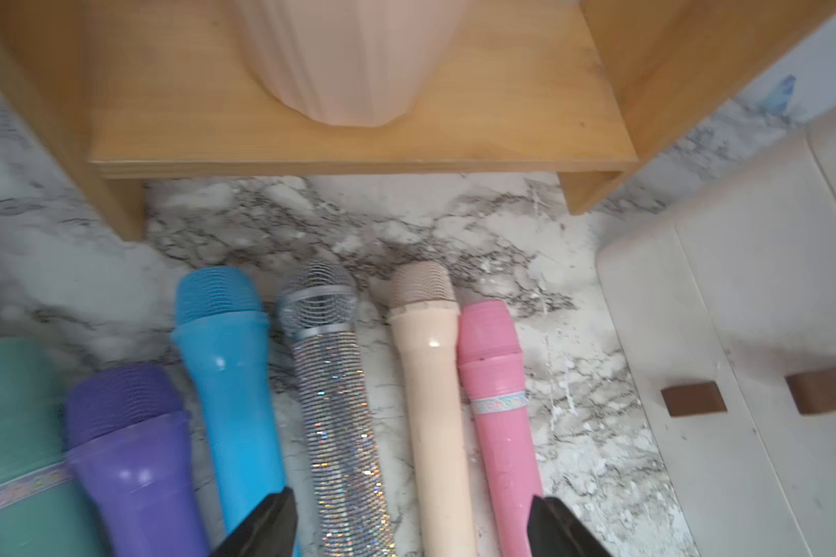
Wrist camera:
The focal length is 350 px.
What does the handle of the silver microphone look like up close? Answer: Covered in sparkly, glittering rows
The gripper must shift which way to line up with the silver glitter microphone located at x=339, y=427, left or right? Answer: left
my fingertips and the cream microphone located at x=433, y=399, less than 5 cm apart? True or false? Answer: false
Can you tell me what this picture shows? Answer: A row of colorful microphones lies on a marbled surface, between a wooden shelf and a white piece with brown rectangular parts, with dark gripper tips at the bottom edge.
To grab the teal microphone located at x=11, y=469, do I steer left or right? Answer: left
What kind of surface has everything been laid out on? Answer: Everything is on a white surface with grey marble-like veining.
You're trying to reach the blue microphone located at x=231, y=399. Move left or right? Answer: left
